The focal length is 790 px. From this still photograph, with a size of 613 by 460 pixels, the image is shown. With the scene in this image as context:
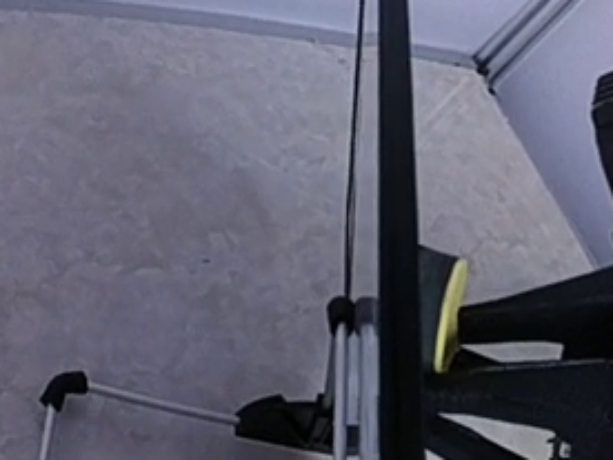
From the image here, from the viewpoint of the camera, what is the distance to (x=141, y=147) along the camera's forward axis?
50.1cm

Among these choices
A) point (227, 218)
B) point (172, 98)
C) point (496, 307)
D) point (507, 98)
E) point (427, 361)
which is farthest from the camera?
point (507, 98)

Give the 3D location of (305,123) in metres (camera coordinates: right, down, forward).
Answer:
(-0.001, -0.083, 0.608)

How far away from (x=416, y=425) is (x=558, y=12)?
812 mm

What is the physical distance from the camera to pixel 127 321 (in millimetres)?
419

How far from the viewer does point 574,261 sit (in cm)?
70.1

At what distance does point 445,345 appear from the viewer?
0.739 ft

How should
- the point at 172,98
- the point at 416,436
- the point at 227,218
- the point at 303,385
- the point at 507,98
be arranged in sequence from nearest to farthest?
1. the point at 416,436
2. the point at 303,385
3. the point at 227,218
4. the point at 172,98
5. the point at 507,98

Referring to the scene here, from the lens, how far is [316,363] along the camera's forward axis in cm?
47.0

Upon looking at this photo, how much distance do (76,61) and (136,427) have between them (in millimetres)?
263

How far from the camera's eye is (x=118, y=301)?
16.67 inches

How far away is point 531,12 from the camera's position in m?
0.830

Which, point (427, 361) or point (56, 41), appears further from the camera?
point (56, 41)

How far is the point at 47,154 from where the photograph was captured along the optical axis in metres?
0.457

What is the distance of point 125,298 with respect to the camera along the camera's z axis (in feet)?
1.400

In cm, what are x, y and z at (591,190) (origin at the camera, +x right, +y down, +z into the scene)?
(30.4, -4.7, 80.4)

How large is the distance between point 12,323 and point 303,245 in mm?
209

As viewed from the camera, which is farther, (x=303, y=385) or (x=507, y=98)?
(x=507, y=98)

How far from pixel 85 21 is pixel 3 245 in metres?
0.212

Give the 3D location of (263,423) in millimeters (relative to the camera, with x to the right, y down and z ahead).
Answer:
(-24, 104, 416)

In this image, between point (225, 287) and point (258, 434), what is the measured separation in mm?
96

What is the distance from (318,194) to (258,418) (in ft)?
0.645

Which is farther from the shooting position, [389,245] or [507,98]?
[507,98]
